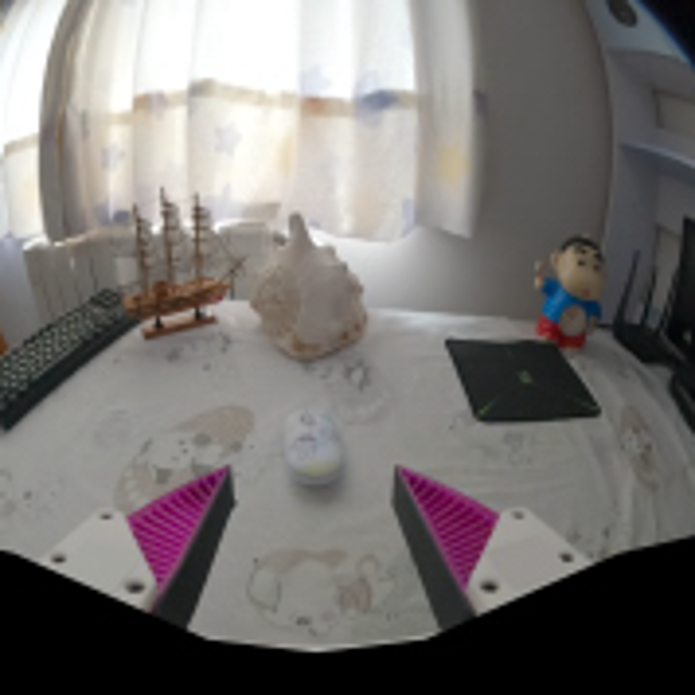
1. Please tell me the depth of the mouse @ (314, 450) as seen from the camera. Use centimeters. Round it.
Approximately 32 centimeters.
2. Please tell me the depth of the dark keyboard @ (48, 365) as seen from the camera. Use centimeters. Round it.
Approximately 34 centimeters.
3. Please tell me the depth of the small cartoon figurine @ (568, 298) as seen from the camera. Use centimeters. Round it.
Approximately 54 centimeters.
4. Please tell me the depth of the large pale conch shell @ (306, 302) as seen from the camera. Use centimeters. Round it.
Approximately 48 centimeters.
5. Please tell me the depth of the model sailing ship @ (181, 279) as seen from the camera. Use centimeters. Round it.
Approximately 49 centimeters.
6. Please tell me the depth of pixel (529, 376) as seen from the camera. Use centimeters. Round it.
Approximately 50 centimeters.
